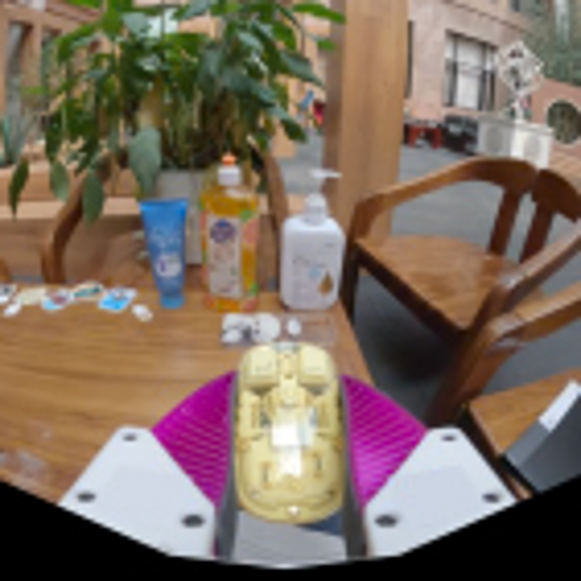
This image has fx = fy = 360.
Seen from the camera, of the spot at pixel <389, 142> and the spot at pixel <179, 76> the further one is the spot at pixel <389, 142>.
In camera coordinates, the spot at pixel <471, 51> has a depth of 239.3 inches.
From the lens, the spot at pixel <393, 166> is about 59.6 inches away.
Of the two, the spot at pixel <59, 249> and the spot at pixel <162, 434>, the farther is the spot at pixel <59, 249>.
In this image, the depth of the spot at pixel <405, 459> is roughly 3.7 inches.
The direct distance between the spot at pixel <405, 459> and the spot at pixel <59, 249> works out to 38.2 inches.
